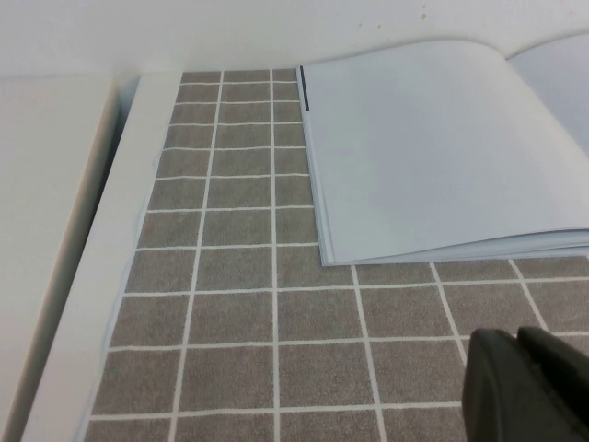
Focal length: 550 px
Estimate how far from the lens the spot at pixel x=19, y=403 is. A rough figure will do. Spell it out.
twenty-eight centimetres
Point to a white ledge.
x=102, y=258
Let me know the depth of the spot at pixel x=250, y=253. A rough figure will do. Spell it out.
thirty-five centimetres
